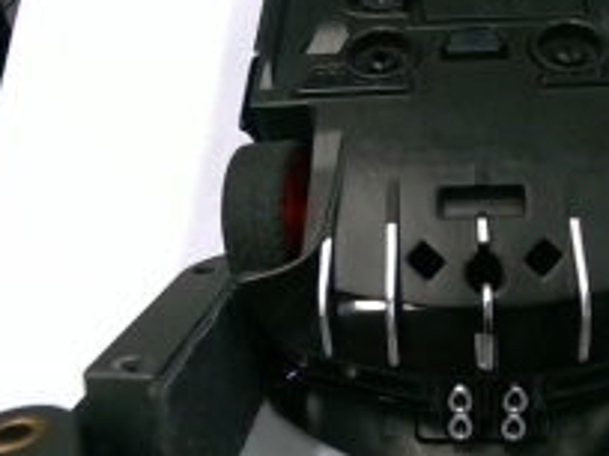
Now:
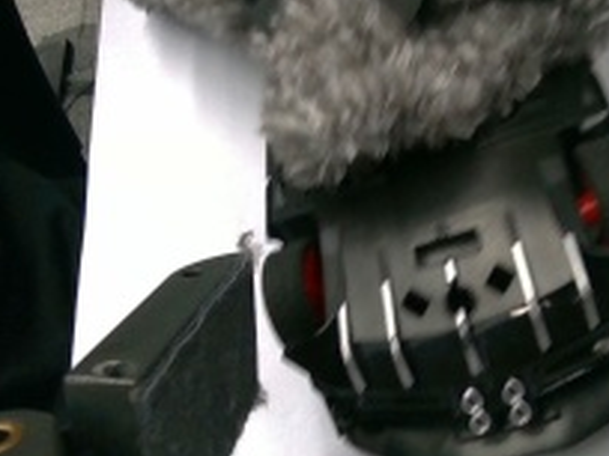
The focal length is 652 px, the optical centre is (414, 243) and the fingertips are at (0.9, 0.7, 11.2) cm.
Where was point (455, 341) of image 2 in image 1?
[470, 322]
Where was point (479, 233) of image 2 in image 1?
[527, 193]
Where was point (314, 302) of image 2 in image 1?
[291, 227]
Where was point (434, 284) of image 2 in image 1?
[455, 243]
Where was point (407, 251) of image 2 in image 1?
[428, 192]
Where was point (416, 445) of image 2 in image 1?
[361, 432]
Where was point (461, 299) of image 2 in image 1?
[488, 271]
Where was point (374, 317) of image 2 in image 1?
[368, 265]
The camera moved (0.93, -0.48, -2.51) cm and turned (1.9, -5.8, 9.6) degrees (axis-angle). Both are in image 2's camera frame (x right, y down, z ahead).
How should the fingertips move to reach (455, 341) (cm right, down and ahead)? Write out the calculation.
In image 1: (470, 322)
Lens distortion: small
With the camera's turn undone = (470, 322) rotated by (-1.9, 5.8, -9.6) degrees = (552, 329)
Shift in x = 552 - 455 = 97 px
Pixels from centre = 552 - 414 = 138 px
Depth = (focal length * move right - pixels from centre * move ahead) / shift = (652 * 0.93 - 138 * (-2.51)) / 97 = (606.36 - (-346.38)) / 97 = 952.74 / 97 = 9.8 cm
Right of the camera = (x - centre x) * depth / focal length = (455 - 414) * 9.8 / 652 = 0.6 cm
Down from the camera = (y - centre y) * depth / focal length = (341 - 243) * 9.8 / 652 = 1.5 cm
Offset = (right, down, depth) - fingertips = (0.6, 1.5, 9.8) - (0.9, 0.7, 11.2) = (-0.3, 0.8, -1.4) cm
Between the fingers? yes
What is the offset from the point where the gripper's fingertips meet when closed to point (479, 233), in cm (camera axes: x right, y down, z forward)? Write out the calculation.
In image 1: (527, 193)
Lens distortion: small
With the camera's turn undone = (527, 193) rotated by (-1.9, 5.8, -9.6) degrees = (587, 190)
Shift in x = 587 - 479 = 108 px
Pixels from centre = 587 - 414 = 173 px
Depth = (focal length * move right - pixels from centre * move ahead) / shift = (652 * 0.93 - 173 * (-2.51)) / 108 = (606.36 - (-434.23)) / 108 = 1040.59 / 108 = 9.6 cm
Right of the camera = (x - centre x) * depth / focal length = (479 - 414) * 9.6 / 652 = 1.0 cm
Down from the camera = (y - centre y) * depth / focal length = (233 - 243) * 9.6 / 652 = -0.1 cm
Offset = (right, down, depth) - fingertips = (1.0, -0.1, 9.6) - (0.9, 0.7, 11.2) = (0.1, -0.8, -1.6) cm
Between the fingers? maybe
